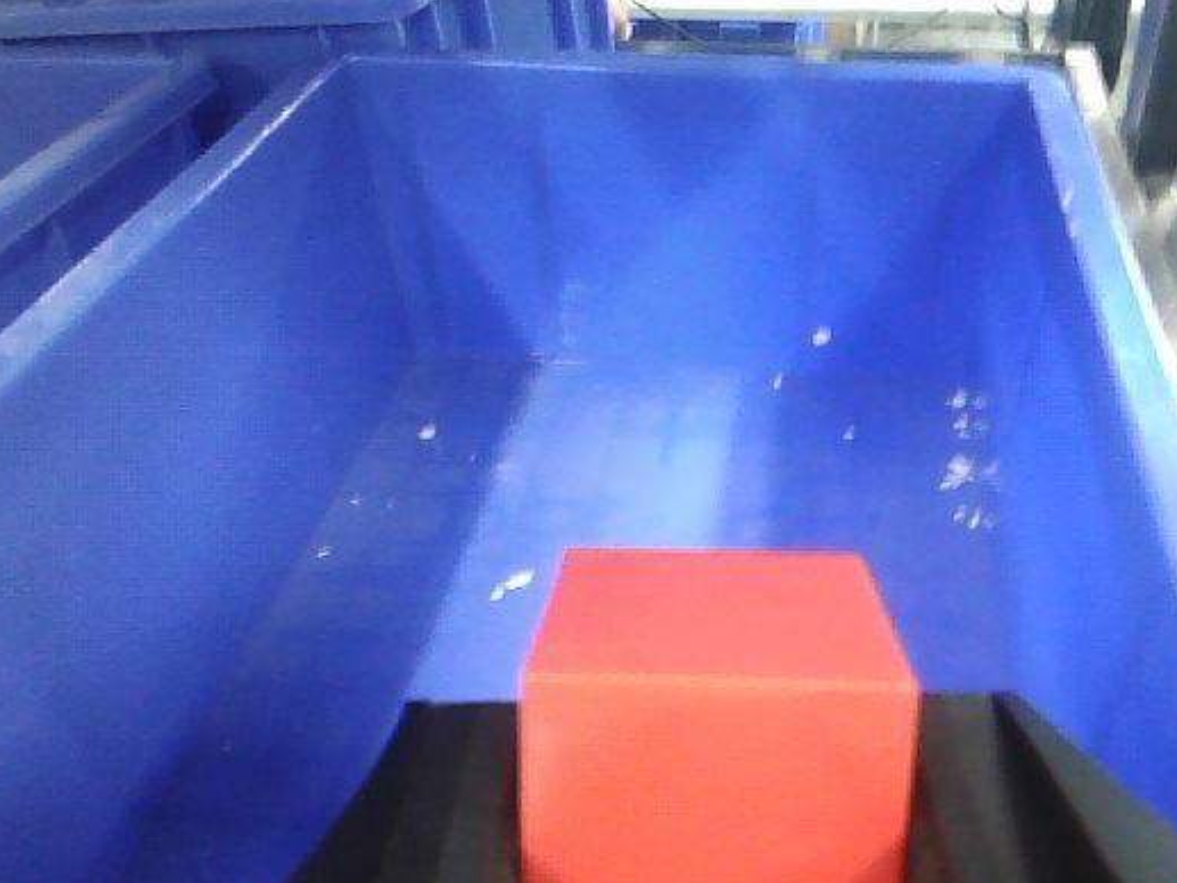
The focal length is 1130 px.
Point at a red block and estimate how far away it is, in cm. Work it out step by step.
Position in the image: (718, 772)
Endpoints: (521, 779), (912, 786)
Span in pixels = √((912 - 521)² + (786 - 779)²) = 391 px
Actual span ≈ 3.6 cm
Depth = focal length · actual span / span in pixels = 1130 · 3.6 / 391 = 10.4 cm
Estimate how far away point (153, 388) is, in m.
0.398
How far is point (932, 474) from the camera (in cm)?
54.9
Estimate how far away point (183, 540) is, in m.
0.419
